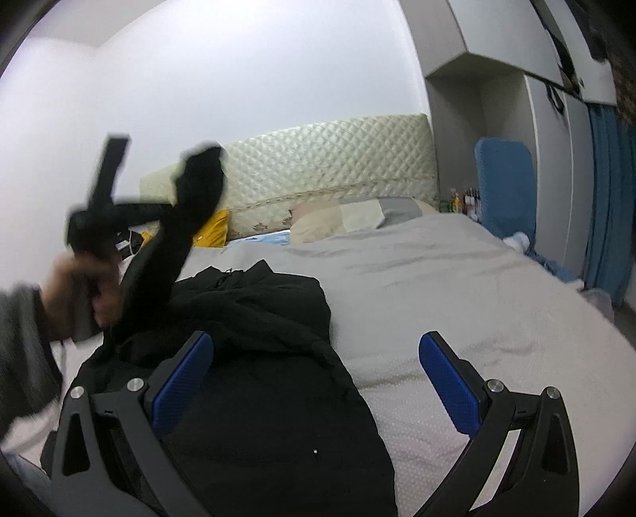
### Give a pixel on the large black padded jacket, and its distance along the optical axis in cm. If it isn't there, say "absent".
(258, 358), 34.3 cm

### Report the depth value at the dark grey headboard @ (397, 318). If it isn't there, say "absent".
absent

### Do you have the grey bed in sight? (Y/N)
Y

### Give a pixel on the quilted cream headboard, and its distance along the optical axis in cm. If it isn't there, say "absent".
(326, 158), 111.8 cm

